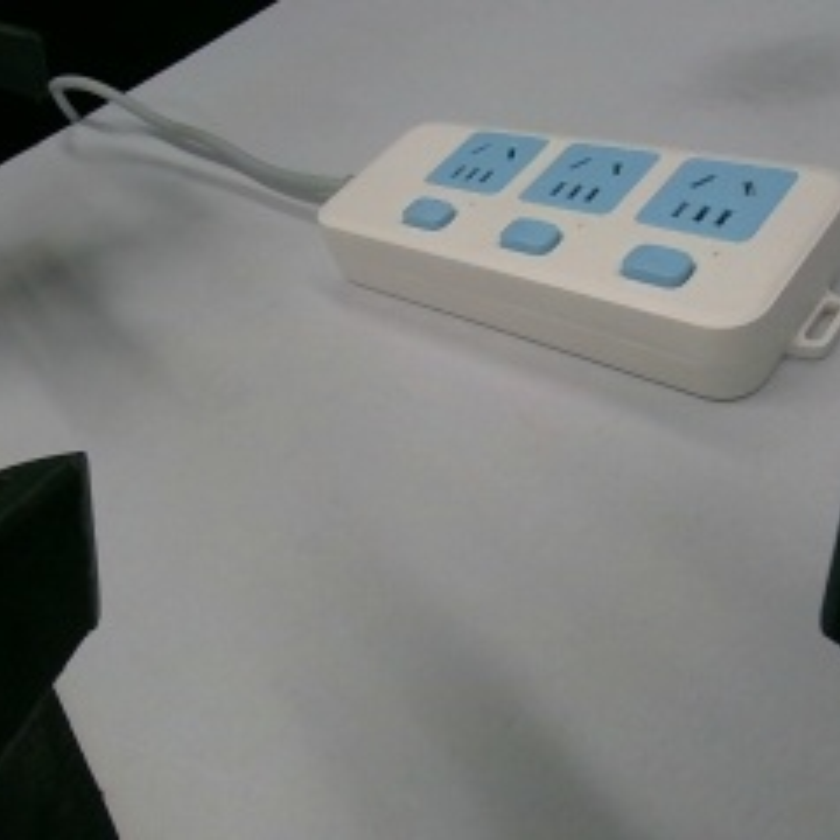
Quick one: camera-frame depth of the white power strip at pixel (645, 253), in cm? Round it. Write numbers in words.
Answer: Twenty-one centimetres
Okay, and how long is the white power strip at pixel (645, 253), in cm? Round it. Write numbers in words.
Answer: Sixteen centimetres
